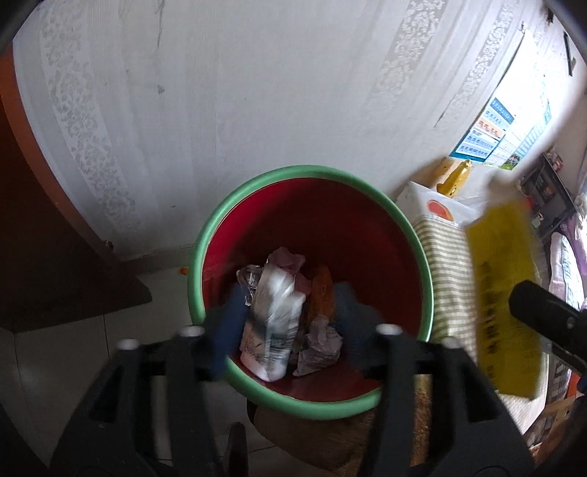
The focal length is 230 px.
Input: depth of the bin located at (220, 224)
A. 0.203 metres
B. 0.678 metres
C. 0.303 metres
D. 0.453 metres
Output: A.
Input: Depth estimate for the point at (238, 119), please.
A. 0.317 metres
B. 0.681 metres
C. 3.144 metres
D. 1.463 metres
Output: A.
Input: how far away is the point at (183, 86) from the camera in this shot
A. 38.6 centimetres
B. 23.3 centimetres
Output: B.
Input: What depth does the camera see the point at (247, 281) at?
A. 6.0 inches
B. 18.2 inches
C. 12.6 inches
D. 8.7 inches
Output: C.
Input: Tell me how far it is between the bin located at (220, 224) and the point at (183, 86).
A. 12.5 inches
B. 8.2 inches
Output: B.
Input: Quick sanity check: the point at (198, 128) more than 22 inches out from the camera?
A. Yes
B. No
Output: B.
